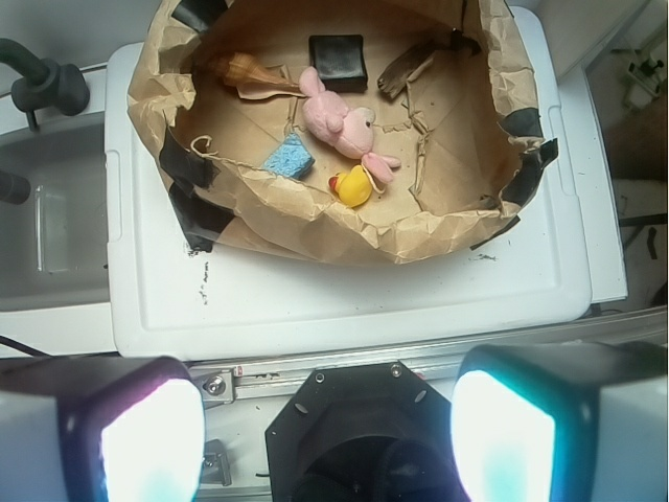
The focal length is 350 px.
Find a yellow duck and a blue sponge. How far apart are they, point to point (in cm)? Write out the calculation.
Yellow duck: pixel (353, 188), depth ≈ 28.1 cm
Blue sponge: pixel (291, 158), depth ≈ 27.7 cm
Difference across the image ≈ 5.6 cm
Depth difference = 28.1 - 27.7 = 0.4 cm
Total distance = √(difference across the image² + depth difference²) = √(5.6² + 0.4²) = 5.6 cm
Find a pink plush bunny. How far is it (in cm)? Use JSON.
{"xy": [337, 121], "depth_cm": 26.8}
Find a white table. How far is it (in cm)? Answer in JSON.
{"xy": [345, 298], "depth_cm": 29.0}
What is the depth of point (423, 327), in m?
0.286
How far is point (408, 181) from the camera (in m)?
0.297
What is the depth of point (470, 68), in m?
0.288
